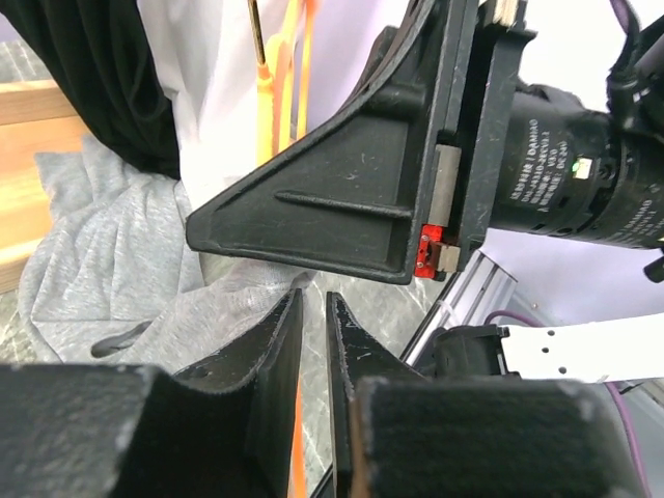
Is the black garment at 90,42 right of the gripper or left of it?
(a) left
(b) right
a
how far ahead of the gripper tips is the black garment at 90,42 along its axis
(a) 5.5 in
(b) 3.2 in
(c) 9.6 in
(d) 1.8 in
c
